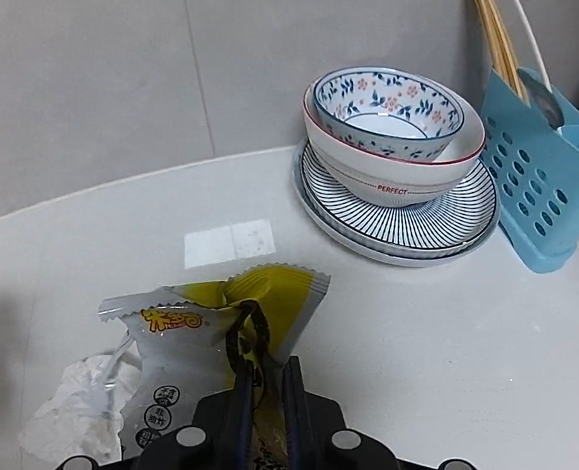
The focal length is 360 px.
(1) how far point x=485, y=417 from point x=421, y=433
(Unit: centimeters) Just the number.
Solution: 5.4
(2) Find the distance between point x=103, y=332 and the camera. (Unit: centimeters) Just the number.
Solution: 25.8
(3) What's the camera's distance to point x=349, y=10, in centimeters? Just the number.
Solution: 27.6
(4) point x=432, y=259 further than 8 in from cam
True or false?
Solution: true
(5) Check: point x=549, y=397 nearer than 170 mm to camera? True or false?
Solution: false
